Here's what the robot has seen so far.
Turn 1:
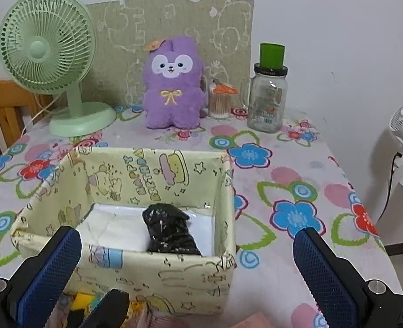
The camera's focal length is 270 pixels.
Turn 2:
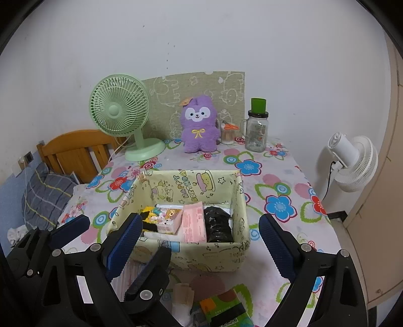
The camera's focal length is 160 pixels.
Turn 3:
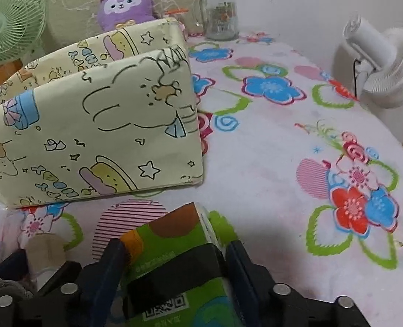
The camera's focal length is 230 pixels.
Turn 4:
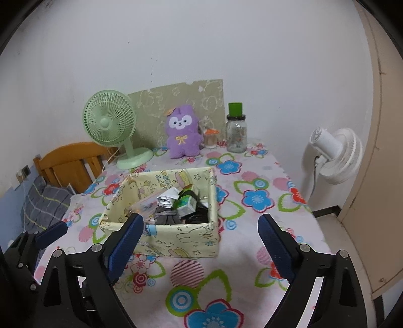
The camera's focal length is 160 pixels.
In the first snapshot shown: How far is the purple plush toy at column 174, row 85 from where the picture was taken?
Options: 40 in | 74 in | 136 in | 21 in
21 in
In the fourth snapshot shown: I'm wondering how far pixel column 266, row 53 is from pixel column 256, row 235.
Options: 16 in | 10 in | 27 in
27 in
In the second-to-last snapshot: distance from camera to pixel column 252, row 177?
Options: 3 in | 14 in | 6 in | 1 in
6 in
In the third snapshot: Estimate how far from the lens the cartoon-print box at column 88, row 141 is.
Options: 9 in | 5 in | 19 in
5 in
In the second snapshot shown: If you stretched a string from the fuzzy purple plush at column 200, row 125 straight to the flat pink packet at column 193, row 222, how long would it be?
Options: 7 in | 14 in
14 in
